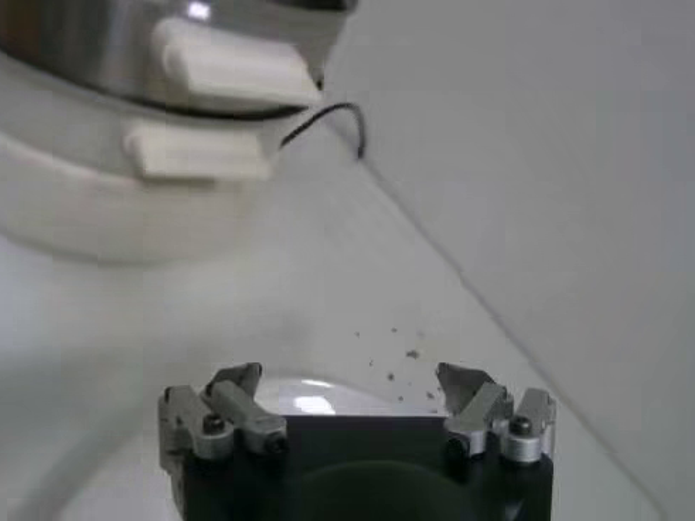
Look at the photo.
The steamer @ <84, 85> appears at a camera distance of 9.3 inches.
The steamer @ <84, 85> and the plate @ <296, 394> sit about 9.2 inches from each other.
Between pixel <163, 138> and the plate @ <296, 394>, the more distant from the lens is the plate @ <296, 394>.
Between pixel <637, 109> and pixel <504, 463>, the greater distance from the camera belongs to pixel <637, 109>.
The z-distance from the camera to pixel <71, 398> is 10.7 inches.
